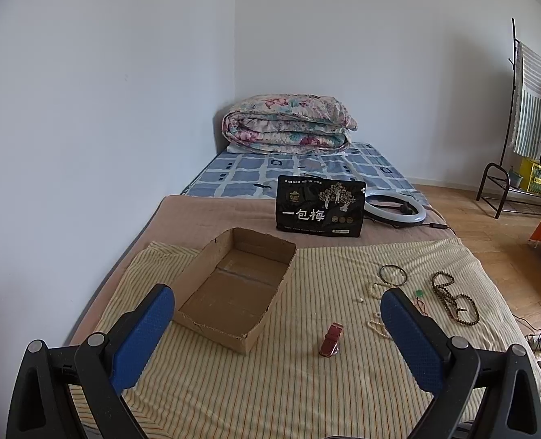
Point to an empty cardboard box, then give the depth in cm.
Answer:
[234, 285], 49.9 cm

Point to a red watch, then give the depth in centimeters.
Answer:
[331,339], 34.1 centimeters

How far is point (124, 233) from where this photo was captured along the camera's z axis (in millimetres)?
593

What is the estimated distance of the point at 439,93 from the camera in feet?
4.796

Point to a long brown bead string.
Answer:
(452, 302)

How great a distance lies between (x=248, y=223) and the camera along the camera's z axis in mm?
718

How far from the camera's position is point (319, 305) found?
459 mm

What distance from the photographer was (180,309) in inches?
17.20

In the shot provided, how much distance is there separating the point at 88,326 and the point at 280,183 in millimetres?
577

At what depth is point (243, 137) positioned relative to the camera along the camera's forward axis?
1318mm

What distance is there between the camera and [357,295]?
0.477m

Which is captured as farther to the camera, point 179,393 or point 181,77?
point 181,77

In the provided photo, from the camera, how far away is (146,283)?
0.490 m

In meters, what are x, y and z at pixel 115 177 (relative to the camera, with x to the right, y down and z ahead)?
(-0.391, -0.104, 0.539)

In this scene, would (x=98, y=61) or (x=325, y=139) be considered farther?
(x=325, y=139)

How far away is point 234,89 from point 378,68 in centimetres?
106.5

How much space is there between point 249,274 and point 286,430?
33.1 centimetres

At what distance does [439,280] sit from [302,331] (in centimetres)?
36.6

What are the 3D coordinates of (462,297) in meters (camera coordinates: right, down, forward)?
(0.449, 0.184, 0.437)

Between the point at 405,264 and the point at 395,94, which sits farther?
the point at 395,94
